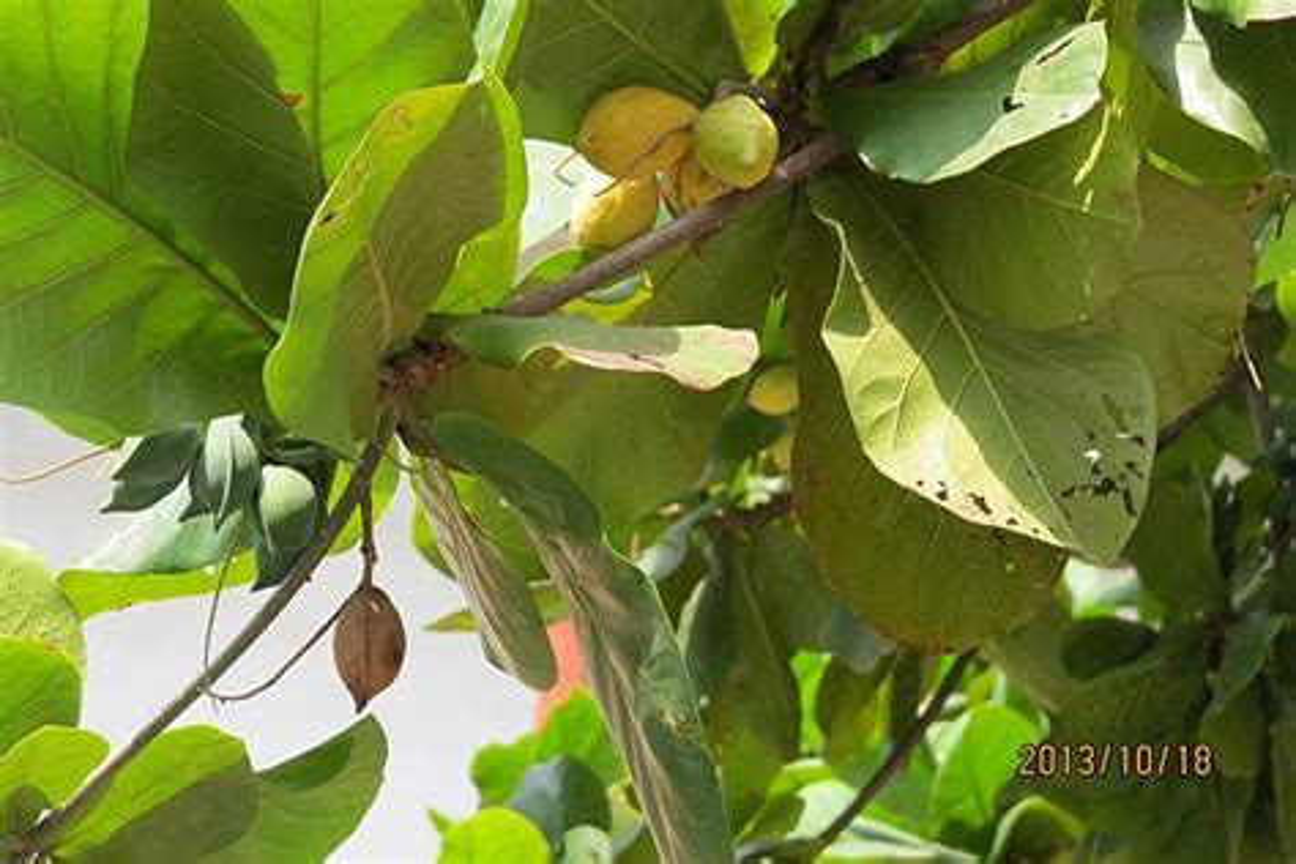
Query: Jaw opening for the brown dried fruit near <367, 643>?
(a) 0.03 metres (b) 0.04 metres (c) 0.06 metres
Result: (a) 0.03 metres
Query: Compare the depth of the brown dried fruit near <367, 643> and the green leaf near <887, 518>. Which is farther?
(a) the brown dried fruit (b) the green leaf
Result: (b) the green leaf
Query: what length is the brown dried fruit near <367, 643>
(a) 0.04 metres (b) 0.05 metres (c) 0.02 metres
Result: (b) 0.05 metres
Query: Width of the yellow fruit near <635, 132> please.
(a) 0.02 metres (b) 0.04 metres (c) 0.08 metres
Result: (b) 0.04 metres
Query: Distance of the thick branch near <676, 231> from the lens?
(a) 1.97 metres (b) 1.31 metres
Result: (b) 1.31 metres
